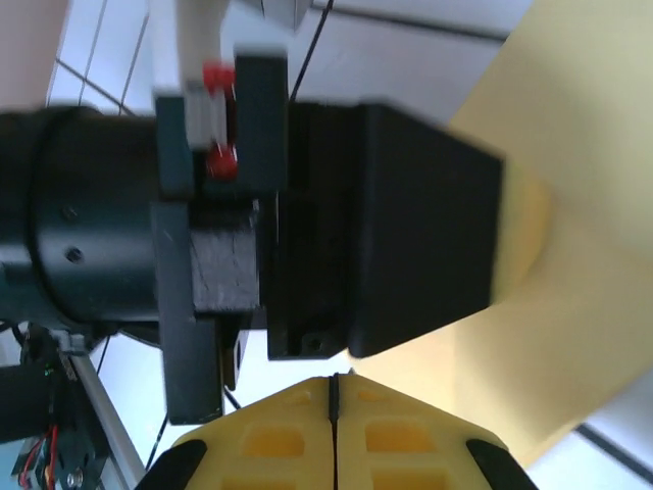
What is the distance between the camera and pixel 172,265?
Approximately 66 mm.
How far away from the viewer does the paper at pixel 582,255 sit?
Approximately 120 mm.
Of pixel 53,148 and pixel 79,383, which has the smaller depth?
Pixel 53,148.
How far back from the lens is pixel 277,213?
Approximately 88 mm.
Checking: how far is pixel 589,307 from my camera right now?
Approximately 118 mm.
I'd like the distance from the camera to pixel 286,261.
Approximately 95 mm.
